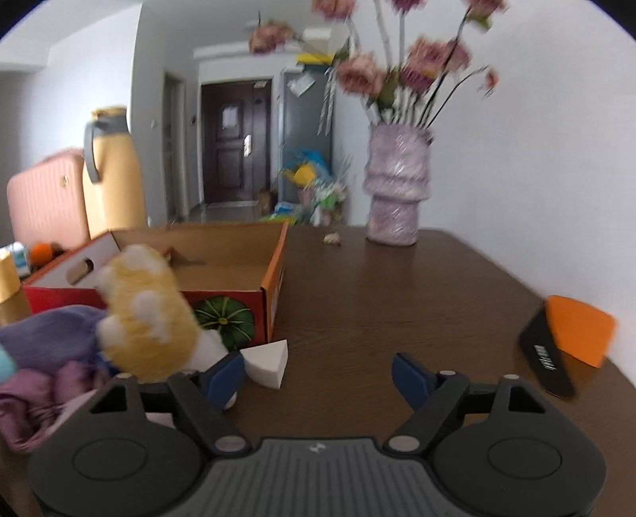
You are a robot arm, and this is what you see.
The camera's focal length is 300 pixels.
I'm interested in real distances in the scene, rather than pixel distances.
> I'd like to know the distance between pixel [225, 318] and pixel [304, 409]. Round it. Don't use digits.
Ten centimetres.
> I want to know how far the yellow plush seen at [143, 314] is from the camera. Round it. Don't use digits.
Fifteen centimetres.
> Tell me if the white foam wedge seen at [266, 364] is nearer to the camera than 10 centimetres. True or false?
False.
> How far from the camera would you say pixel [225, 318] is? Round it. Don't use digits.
Twenty-four centimetres.
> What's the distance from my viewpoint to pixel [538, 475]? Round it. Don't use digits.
Four centimetres.
